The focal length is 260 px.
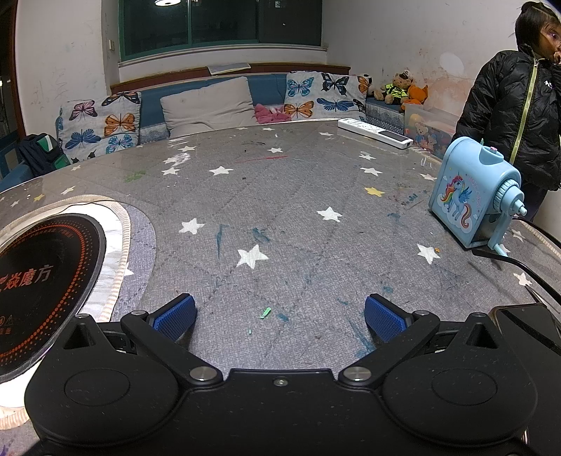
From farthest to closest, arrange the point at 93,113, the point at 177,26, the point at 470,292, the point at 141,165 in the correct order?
1. the point at 177,26
2. the point at 93,113
3. the point at 141,165
4. the point at 470,292

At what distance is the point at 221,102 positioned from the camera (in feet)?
4.89

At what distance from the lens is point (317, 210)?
0.795 ft

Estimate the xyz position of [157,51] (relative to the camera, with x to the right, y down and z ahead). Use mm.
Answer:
(-1153, -1697, 1796)

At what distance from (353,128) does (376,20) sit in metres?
1.94

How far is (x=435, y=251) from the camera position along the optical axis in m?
0.19

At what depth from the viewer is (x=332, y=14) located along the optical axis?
1917 millimetres

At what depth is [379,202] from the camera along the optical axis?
25.5 centimetres

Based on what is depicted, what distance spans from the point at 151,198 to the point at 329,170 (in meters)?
0.21

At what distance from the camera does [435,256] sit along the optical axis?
7.45 inches

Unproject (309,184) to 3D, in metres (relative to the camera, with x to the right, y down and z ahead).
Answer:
(0.029, -0.055, 0.284)

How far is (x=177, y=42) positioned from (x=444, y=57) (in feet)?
7.28

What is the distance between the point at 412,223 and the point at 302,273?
4.86 inches

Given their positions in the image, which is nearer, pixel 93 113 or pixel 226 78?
pixel 93 113

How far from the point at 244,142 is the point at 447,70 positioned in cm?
159.0

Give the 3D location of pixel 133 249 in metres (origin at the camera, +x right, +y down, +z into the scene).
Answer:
(-0.124, 0.013, 0.195)

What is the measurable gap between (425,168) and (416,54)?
1673mm

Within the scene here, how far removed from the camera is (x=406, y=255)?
0.19m

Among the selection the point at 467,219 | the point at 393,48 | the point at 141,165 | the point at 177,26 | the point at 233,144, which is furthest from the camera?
the point at 177,26

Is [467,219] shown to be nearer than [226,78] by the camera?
Yes

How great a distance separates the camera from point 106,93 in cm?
136.9

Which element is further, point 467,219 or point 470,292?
point 467,219

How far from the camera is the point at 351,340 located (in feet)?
0.45
